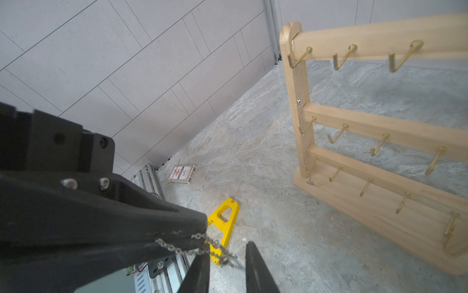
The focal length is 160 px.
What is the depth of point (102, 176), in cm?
11.0
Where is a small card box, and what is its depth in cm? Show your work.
Pixel: (182, 173)
Edge pixels: (181, 183), (183, 165)
Size in the image = √((183 − 181)² + (183 − 165)²) = 18 px
True size ≈ 6.2 cm
Distance = focal length × true size / size in the image = 160 × 6.2 / 18 = 55.1 cm
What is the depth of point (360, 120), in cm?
19.3
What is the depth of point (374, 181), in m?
0.242
